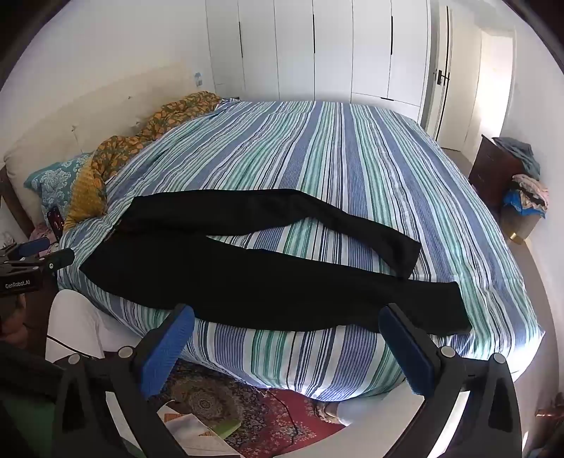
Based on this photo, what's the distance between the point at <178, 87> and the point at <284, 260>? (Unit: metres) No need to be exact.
That's roughly 1.70 metres.
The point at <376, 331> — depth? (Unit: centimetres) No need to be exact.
Maybe 31 centimetres.
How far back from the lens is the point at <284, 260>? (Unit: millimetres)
439 millimetres from the camera.
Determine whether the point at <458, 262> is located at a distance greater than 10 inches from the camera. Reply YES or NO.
YES
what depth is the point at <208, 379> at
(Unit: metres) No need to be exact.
Looks like 0.67 metres.
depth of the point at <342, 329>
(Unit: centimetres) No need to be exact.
It's roughly 32 centimetres from the lens.
